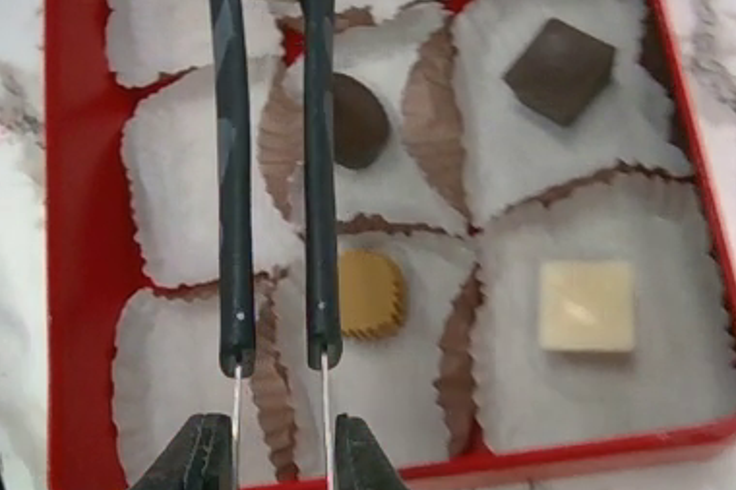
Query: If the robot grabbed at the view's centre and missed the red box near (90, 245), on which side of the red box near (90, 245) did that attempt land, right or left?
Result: Right.
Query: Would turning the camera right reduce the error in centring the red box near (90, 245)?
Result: No.
